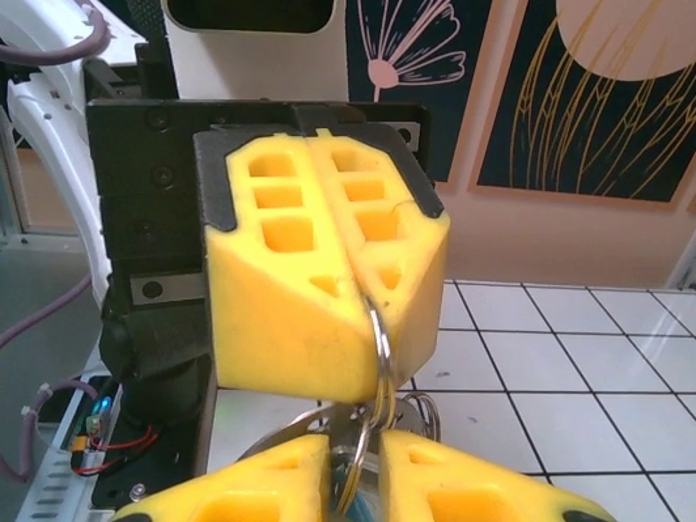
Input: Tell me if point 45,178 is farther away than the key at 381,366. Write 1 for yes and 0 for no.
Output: 1
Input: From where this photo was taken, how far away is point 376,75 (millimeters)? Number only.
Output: 634
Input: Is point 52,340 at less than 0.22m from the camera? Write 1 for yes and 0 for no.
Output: 0
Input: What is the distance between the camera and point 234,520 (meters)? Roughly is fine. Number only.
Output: 0.07
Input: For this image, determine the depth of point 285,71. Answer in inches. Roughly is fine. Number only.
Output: 6
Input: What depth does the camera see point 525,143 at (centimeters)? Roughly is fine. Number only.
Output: 70
